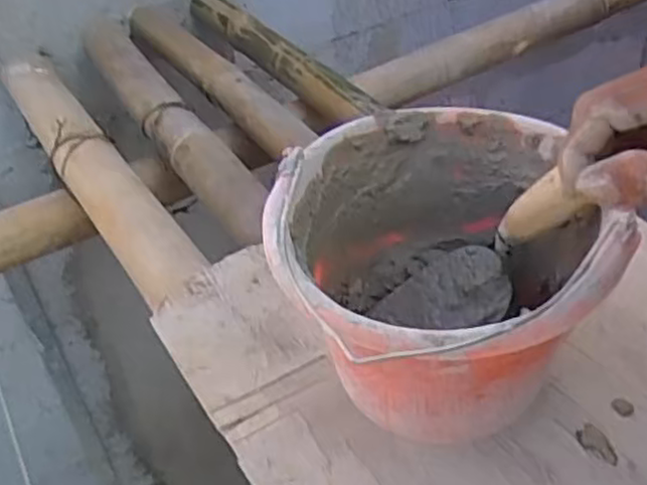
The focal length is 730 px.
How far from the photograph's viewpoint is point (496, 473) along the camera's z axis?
49.5 centimetres

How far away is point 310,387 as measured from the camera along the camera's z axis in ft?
1.851

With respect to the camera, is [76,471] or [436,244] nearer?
[436,244]

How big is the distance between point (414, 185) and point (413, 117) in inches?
2.21

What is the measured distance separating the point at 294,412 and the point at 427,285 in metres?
0.143

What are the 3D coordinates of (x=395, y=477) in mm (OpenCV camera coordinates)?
(50, 162, 502)

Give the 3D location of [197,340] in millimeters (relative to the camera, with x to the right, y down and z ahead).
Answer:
(-107, 83, 623)

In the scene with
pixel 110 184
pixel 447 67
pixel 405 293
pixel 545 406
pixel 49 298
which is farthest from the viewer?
pixel 49 298

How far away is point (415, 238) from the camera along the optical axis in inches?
24.16

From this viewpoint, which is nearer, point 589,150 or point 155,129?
point 589,150

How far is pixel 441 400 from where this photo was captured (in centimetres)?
46.0

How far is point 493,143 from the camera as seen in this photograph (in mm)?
569

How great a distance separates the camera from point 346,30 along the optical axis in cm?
152.2

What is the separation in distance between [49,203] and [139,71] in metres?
0.256

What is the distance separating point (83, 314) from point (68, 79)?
1.687ft

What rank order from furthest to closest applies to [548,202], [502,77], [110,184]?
[502,77] → [110,184] → [548,202]

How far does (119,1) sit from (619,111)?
117.9cm

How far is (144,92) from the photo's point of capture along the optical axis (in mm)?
1020

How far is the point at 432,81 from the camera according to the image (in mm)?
1132

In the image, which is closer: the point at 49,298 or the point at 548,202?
the point at 548,202

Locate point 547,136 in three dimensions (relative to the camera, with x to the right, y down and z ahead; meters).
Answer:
(0.167, -0.079, 0.537)

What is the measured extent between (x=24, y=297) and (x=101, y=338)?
0.700 feet

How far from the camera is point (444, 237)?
2.014 ft
